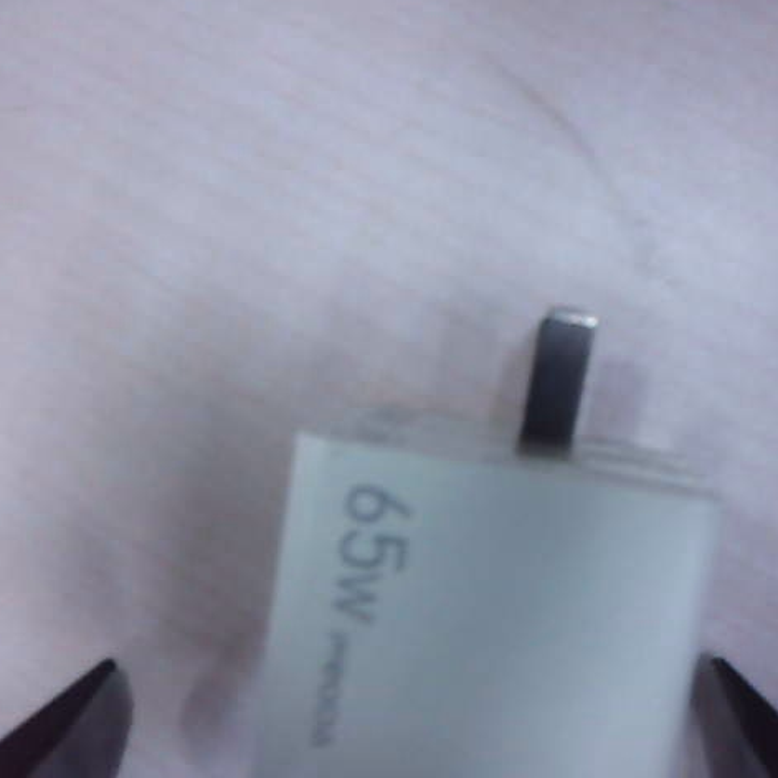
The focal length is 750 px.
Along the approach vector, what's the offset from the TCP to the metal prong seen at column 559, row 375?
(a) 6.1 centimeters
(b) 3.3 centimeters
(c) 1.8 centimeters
c
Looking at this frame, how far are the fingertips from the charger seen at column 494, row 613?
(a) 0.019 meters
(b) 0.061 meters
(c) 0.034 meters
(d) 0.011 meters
c
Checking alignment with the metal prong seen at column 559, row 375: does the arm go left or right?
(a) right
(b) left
a
